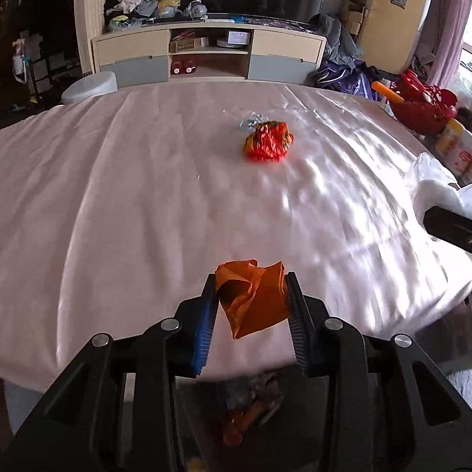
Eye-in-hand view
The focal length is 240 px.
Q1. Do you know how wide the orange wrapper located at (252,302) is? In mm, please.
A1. About 35 mm, judging by the image.

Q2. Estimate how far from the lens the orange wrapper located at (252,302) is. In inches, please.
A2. The depth is 4.3 in.

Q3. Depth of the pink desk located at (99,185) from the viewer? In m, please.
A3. 0.228 m.

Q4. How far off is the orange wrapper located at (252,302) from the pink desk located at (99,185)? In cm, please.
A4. I get 22.7 cm.

